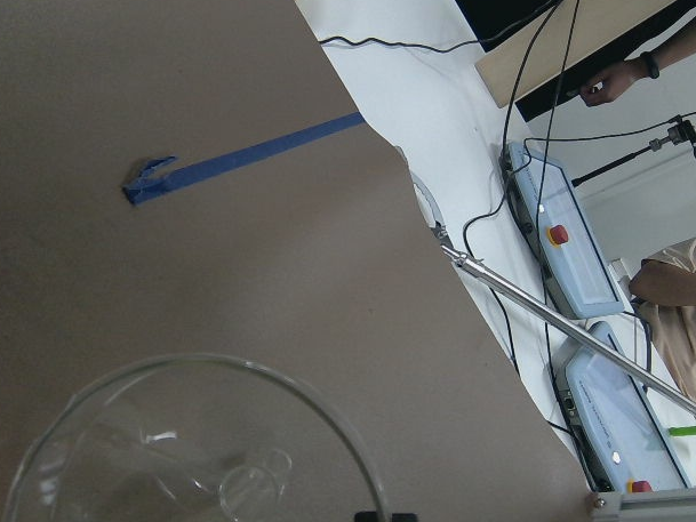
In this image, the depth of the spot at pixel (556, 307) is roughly 88.7 centimetres.
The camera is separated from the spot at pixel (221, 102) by 32.8 centimetres.
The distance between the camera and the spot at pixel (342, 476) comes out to 29.2 centimetres.
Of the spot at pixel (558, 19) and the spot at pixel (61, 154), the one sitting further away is the spot at pixel (558, 19).
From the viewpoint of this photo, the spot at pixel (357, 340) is 33.0 centimetres away.
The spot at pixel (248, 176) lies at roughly 32.2 centimetres from the camera.
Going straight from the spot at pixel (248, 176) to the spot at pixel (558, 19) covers 93.2 centimetres.
